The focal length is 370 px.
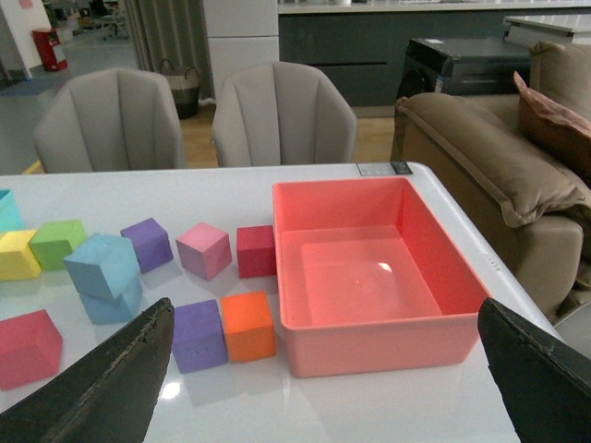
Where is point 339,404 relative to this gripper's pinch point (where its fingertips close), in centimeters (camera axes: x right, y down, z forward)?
(4.3, 18.5, 32.4)

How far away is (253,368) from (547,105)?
1.25 m

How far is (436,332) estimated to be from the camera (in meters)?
0.41

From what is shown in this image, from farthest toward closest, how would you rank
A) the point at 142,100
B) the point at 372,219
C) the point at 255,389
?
the point at 142,100 → the point at 372,219 → the point at 255,389

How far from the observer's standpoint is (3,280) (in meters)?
0.58

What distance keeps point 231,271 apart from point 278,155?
0.64 metres

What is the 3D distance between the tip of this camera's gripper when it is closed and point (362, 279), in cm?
50.3

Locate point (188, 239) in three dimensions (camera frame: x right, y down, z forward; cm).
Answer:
(-16.8, 2.2, 57.9)

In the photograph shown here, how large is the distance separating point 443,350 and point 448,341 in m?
0.02

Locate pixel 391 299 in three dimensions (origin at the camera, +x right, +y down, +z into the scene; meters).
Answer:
(0.145, 0.111, 0.553)

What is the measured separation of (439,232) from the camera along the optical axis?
1.733 ft

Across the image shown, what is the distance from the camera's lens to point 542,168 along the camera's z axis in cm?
98.7

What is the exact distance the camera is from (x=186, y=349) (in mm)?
429

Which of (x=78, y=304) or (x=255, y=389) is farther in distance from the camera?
(x=78, y=304)

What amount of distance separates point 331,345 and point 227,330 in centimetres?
12.3

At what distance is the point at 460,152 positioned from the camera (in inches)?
47.28

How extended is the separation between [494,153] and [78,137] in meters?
1.28

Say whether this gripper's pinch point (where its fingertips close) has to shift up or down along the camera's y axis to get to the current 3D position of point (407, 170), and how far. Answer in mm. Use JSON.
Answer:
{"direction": "up", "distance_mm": 159}

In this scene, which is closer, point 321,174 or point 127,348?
point 127,348

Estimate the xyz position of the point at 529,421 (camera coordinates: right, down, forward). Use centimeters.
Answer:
(5.2, 4.4, 8.1)

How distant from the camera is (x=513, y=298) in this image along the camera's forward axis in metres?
0.55

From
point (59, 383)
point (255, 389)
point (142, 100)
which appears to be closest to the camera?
point (59, 383)

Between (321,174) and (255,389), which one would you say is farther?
(321,174)

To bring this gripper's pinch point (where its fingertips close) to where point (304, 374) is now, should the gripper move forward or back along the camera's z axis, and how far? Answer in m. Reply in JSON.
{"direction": "forward", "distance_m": 0.344}

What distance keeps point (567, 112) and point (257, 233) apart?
44.14 inches

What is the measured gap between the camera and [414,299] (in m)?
0.55

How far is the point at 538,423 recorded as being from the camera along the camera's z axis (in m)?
0.08
